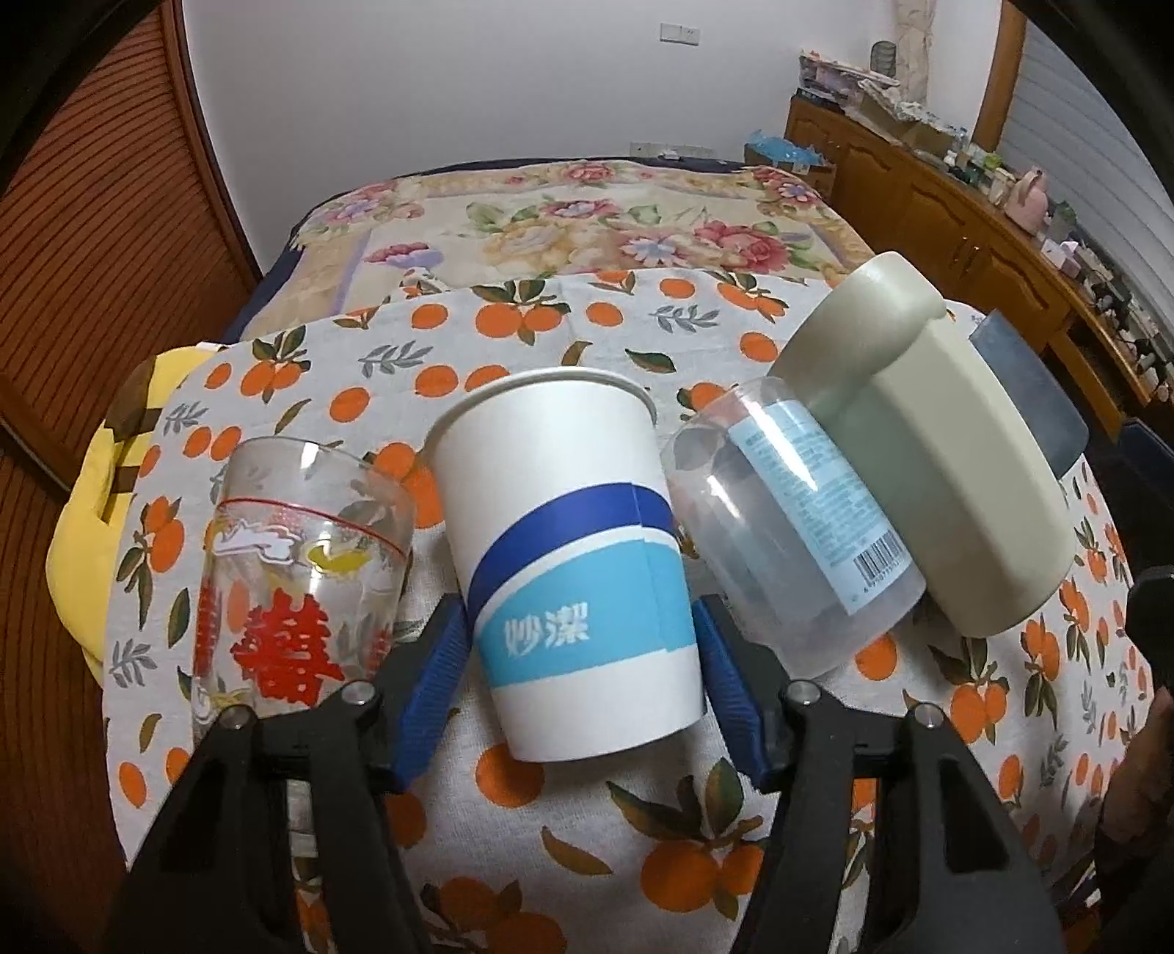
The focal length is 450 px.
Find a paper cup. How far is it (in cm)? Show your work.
Location: (548, 475)
Endpoints: (460, 584), (676, 540)
Span in pixels = √((676 - 460)² + (584 - 540)²) = 220 px
Physical span ≈ 5.3 cm
Depth = focal length × physical span / span in pixels = 450 × 5.3 / 220 = 10.8 cm
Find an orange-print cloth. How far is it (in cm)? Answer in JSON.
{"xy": [637, 849], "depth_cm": 10.4}
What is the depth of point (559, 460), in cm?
10.0
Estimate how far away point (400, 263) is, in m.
0.665
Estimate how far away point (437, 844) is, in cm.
10.1
